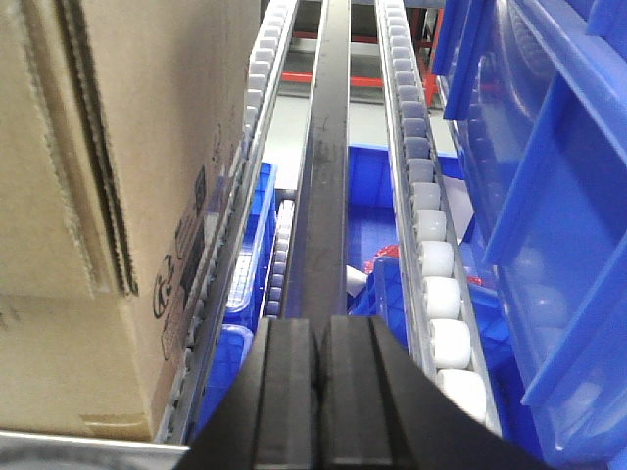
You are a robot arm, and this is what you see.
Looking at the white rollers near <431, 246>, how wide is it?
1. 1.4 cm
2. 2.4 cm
2. 2.4 cm
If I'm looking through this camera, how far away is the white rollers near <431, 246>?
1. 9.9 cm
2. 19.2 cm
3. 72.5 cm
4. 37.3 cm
4. 37.3 cm
